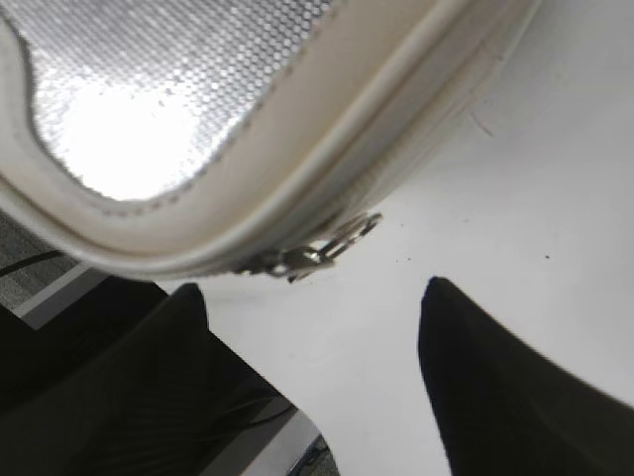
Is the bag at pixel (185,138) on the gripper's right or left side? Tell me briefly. Relative to my fingers, the bag at pixel (185,138) is on my left.
